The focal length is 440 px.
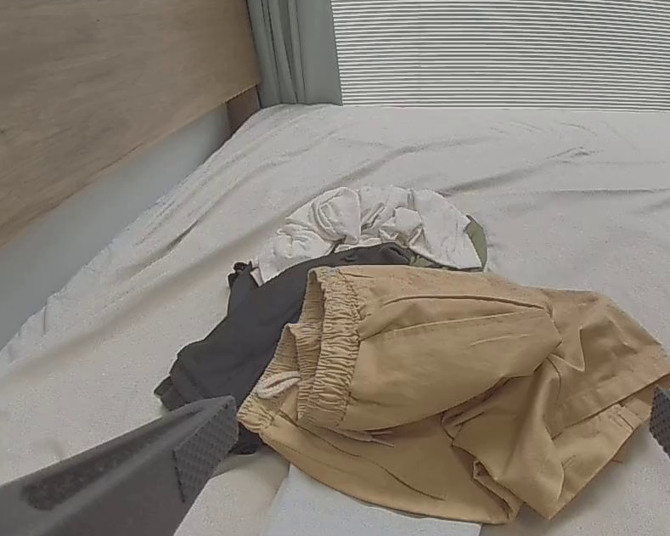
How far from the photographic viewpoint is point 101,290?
24.34 inches

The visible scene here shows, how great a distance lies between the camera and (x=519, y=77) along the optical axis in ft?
4.386

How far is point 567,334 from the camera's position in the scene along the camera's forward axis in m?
0.365

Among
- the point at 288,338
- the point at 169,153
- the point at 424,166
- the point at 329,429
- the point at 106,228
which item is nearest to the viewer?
the point at 329,429

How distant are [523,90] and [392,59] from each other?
18.98 inches

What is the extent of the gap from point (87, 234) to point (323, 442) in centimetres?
60.0

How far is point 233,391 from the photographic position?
16.05 inches

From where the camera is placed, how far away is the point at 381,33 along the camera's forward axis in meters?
1.349

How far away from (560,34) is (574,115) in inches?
13.10

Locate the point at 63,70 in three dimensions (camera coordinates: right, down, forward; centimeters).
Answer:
(-45.6, -29.3, 62.9)

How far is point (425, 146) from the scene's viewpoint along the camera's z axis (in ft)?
3.271

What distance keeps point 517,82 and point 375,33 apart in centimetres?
53.2

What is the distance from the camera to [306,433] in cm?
36.5

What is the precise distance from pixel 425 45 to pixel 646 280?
3.785 feet

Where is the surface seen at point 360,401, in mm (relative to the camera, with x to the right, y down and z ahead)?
(17, 101, 335)

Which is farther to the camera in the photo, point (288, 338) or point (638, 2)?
point (638, 2)

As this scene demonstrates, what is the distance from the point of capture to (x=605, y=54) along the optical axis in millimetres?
1232

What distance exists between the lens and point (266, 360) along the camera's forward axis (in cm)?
44.2

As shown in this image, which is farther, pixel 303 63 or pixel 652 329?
pixel 303 63

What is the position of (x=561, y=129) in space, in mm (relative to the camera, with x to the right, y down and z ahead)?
(613, -367, 1046)

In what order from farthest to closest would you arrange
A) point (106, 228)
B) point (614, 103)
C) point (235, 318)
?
point (614, 103)
point (106, 228)
point (235, 318)

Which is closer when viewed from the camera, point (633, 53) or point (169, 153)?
point (169, 153)

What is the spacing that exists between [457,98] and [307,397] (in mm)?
1339
